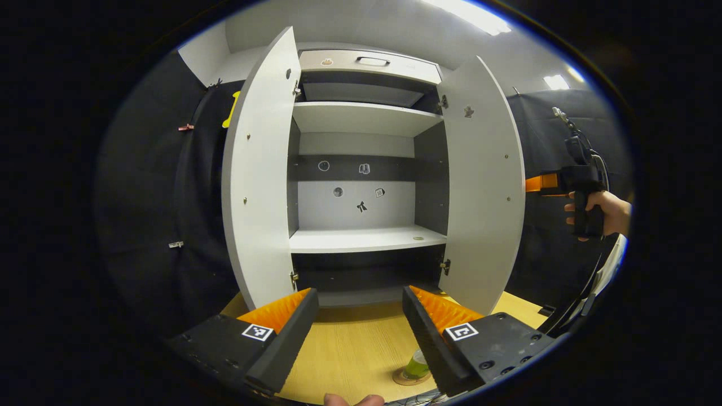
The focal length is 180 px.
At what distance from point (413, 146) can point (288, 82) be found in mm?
582

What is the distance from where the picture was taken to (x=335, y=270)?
65.9 centimetres

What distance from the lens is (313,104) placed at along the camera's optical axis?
42.6cm

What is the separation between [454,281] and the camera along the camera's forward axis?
43.8cm

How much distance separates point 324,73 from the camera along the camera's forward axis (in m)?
0.427

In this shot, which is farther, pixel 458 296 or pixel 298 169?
pixel 298 169

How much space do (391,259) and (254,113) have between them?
0.717 meters

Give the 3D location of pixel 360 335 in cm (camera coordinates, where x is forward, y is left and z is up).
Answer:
(41.6, -0.2, -45.2)

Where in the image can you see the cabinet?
(361, 169)

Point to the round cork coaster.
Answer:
[407, 378]

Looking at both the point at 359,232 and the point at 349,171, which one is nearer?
the point at 359,232

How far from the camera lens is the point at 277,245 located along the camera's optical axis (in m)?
0.322

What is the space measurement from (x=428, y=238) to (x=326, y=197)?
0.407 meters

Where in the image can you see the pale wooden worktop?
[355,349]

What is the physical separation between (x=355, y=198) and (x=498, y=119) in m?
0.573

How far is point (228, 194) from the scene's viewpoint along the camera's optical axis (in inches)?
6.35

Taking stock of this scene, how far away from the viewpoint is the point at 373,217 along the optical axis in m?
0.717

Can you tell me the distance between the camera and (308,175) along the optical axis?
66.9cm

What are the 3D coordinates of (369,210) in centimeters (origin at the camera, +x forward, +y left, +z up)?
(71.2, -3.7, -2.2)

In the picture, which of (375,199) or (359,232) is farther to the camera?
(375,199)
